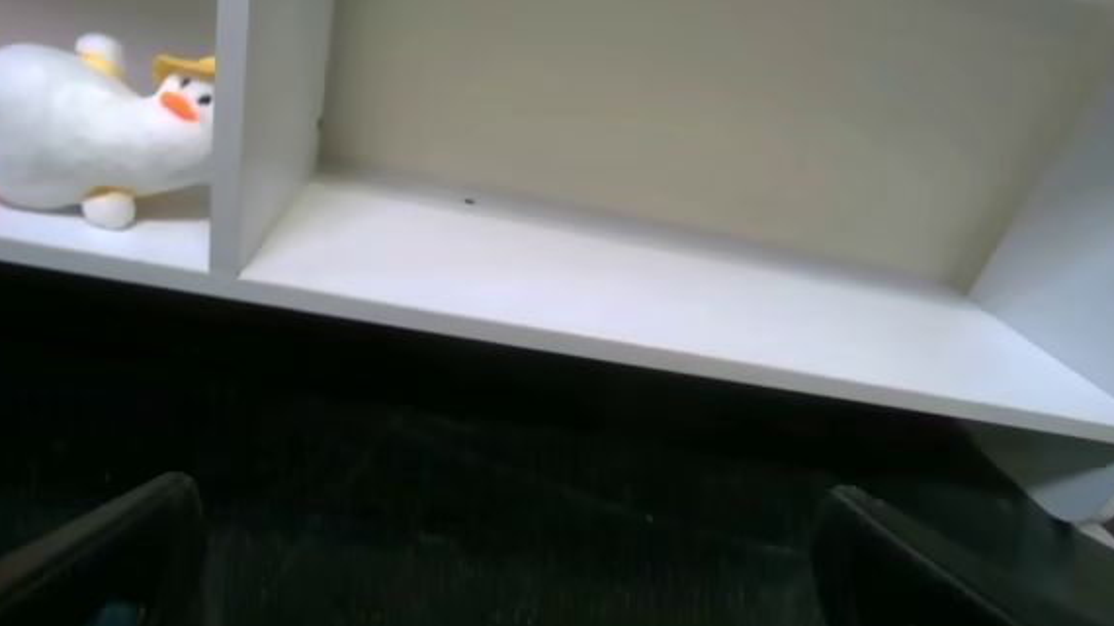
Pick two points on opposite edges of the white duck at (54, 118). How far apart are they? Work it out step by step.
Actual size ≈ 7.4 cm
Edge pixels: (35, 207), (69, 53)
Size in pixels = sqrt((69 - 35)^2 + (207 - 53)^2) = 158 px
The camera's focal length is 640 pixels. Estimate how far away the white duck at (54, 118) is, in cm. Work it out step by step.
Depth = focal length * actual size / size in pixels = 640 * 7.4 / 158 = 30.0 cm
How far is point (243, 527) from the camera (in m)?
0.285
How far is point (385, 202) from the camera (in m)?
0.417
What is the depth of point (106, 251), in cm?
28.5
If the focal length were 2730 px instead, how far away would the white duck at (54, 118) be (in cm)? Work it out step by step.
Depth = focal length * actual size / size in pixels = 2730 * 7.4 / 158 = 127.9 cm
